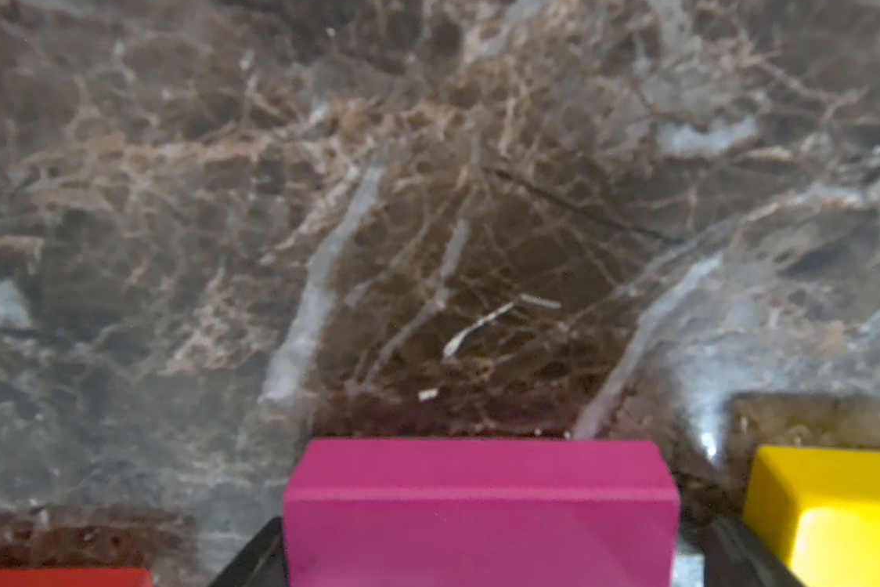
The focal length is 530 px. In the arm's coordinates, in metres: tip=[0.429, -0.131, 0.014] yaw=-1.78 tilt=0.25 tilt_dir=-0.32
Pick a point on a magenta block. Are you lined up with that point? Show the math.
Magenta block: at (454, 545)
Spot straight below the gripper: (503, 543)
Gap right in the picture: about -0.008 m
Gap up in the picture: about 0.012 m
Picture right, in the arm's axes = (cos(yaw), sin(yaw)) = (cos(-1.78), sin(-1.78)) = (-0.208, -0.978)
Picture up, in the arm's axes = (-sin(yaw), cos(yaw)) = (0.978, -0.208)
Move = gap right * picture right + gap up * picture up = -0.008 * (-0.208, -0.978) + 0.012 * (0.978, -0.208) = (0.013, 0.005) m
Goal = tip + move = (0.429, -0.131) + (0.013, 0.005) = (0.442, -0.126) m
Length of the move = sqrt(0.013^2 + 0.005^2) = 0.014 m
Lined up (within 0.02 m)? 0.014 < 0.02, so yes
